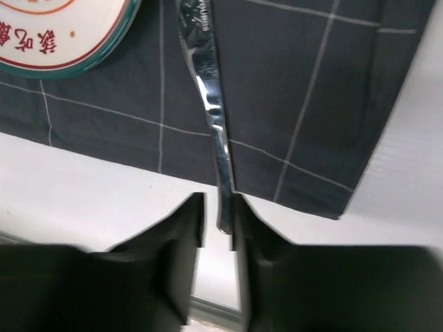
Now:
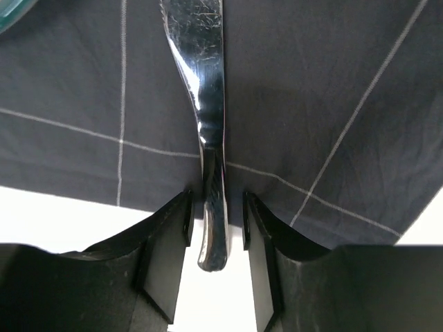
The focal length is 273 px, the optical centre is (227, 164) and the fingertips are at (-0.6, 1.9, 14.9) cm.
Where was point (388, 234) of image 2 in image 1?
[344, 190]
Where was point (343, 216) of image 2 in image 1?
[311, 178]
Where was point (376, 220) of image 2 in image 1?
[333, 179]
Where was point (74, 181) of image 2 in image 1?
[133, 153]
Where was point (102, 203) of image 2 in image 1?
[150, 170]
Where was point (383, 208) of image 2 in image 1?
[337, 168]
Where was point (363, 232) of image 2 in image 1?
[326, 190]
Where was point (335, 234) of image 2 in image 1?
[307, 193]
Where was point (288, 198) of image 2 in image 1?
[273, 166]
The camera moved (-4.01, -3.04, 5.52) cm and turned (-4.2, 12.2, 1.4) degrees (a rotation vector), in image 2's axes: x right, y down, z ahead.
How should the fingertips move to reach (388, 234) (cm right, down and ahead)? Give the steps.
Match in image 1: (344, 190)
Lens distortion: small
With the camera's turn undone = (344, 190) rotated by (4.2, -12.2, -1.4) degrees = (280, 167)
Disparity in x = 280 - 388 = -108 px
Pixels from centre = 280 - 227 = 53 px
Depth = (focal length × move right - pixels from centre × move ahead) / disparity = (273 × (-4.01) - 53 × 5.52) / (-108) = (-1094.73 - 292.56) / (-108) = -1387.29 / (-108) = 12.8 cm
Right of the camera ≈ 7.7 cm
Down from the camera ≈ 3.3 cm
Offset = (right, down, depth) - fingertips = (7.7, 3.3, 12.8) - (-0.6, 1.9, 14.9) = (8.3, 1.4, -2.1) cm
If I closed now, would that point be between the fingertips? no
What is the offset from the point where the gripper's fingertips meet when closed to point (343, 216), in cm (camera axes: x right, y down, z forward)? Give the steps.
Match in image 1: (311, 178)
Lens distortion: small
With the camera's turn undone = (311, 178) rotated by (4.2, -12.2, -1.4) degrees = (250, 156)
Disparity in x = 250 - 343 = -93 px
Pixels from centre = 250 - 227 = 23 px
Depth = (focal length × move right - pixels from centre × move ahead) / disparity = (273 × (-4.01) - 23 × 5.52) / (-93) = (-1094.73 - 126.96) / (-93) = -1221.69 / (-93) = 13.1 cm
Right of the camera = (x - centre x) × depth / focal length = (343 - 227) × 13.1 / 273 = 5.6 cm
Down from the camera = (y - centre y) × depth / focal length = (216 - 164) × 13.1 / 273 = 2.5 cm
Offset = (right, down, depth) - fingertips = (5.6, 2.5, 13.1) - (-0.6, 1.9, 14.9) = (6.2, 0.6, -1.8) cm
If I closed now, would that point be between the fingertips? no
